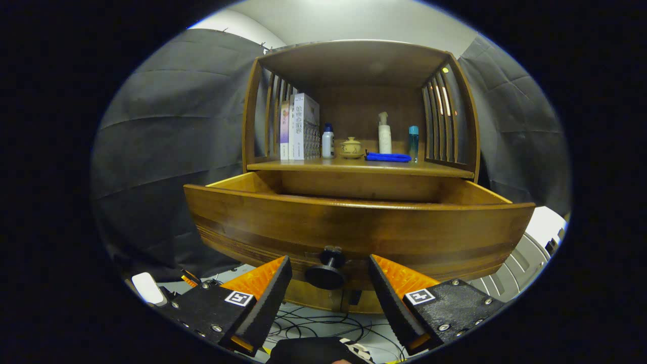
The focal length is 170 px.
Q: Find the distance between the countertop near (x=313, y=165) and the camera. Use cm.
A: 33.8 cm
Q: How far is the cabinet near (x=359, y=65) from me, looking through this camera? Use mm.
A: 384 mm
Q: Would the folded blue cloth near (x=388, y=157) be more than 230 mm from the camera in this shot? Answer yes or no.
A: Yes
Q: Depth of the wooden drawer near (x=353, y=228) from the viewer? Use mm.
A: 150 mm
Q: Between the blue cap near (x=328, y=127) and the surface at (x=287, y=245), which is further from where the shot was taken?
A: The blue cap near (x=328, y=127)
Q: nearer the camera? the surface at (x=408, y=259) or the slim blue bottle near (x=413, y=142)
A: The surface at (x=408, y=259)
